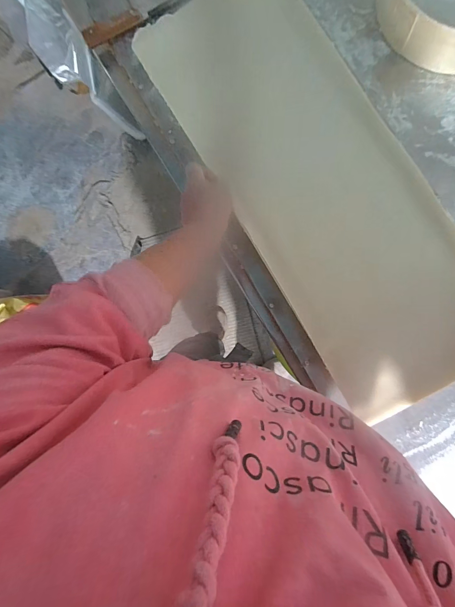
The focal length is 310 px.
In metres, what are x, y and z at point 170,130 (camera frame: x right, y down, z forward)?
(-0.104, -0.328, 0.606)

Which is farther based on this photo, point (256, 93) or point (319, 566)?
point (256, 93)

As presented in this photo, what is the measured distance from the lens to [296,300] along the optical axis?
1.519ft

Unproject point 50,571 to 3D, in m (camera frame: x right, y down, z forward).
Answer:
(-0.061, 0.094, 0.109)

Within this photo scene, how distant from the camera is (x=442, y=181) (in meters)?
0.533

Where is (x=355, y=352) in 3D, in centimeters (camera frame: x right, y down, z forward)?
(19.1, 7.2, 43.7)

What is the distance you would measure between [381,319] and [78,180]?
5.364 feet

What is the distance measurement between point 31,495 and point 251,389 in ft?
0.506

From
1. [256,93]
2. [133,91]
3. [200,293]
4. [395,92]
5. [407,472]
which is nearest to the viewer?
[407,472]

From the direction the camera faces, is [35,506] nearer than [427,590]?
Yes

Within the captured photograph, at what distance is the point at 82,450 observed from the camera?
0.148 metres

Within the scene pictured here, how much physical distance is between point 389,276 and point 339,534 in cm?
37.1

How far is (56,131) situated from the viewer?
5.568ft

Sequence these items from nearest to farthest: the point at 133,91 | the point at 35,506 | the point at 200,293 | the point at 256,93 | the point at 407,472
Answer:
1. the point at 35,506
2. the point at 407,472
3. the point at 256,93
4. the point at 133,91
5. the point at 200,293

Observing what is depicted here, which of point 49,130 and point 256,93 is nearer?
point 256,93

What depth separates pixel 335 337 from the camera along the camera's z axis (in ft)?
1.467

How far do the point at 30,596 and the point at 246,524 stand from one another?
0.288ft

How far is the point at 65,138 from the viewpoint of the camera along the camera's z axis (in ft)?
5.531

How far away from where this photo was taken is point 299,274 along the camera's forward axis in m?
0.468

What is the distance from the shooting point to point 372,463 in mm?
232

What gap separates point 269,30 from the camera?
48.4 cm

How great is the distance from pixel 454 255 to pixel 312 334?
22.6 centimetres

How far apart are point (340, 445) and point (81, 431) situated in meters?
0.198
